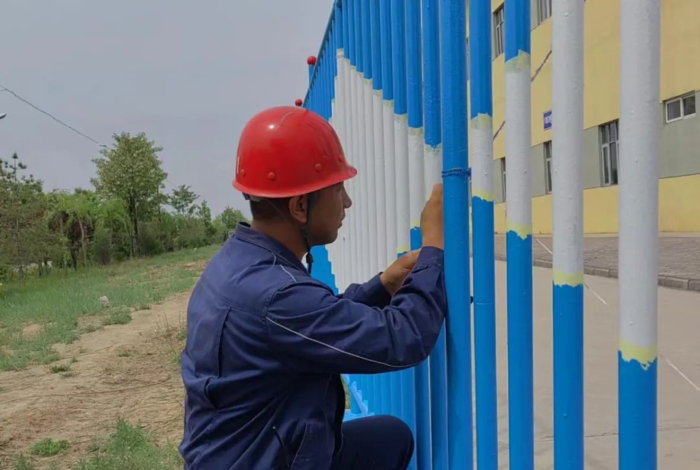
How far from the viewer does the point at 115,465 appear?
11.7ft

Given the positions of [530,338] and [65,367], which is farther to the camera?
[65,367]

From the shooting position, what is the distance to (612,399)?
146 inches

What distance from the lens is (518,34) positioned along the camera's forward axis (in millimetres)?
1222

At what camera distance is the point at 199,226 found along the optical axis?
148ft

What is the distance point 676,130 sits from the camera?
12070mm

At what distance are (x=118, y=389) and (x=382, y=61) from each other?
4739 millimetres

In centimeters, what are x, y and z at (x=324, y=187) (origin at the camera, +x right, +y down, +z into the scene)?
(-7, -13, 159)

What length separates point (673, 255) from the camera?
379 inches

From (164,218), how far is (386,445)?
1448 inches

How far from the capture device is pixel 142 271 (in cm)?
2247

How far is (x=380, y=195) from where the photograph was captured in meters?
2.50

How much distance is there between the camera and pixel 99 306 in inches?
461

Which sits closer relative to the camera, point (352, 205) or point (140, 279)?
point (352, 205)

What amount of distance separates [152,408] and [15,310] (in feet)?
29.3

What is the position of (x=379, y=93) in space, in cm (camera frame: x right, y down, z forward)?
(12, -57, 237)

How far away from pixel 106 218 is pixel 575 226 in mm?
31129

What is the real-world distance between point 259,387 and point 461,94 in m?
0.89

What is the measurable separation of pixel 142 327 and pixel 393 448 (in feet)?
26.7

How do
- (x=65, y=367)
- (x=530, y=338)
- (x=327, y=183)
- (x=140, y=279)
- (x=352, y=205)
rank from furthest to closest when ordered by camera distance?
(x=140, y=279), (x=65, y=367), (x=352, y=205), (x=327, y=183), (x=530, y=338)

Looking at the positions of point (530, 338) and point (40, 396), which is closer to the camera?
point (530, 338)

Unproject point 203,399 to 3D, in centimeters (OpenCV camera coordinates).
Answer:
(-39, 43, 155)

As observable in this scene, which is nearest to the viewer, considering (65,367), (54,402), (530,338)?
(530,338)
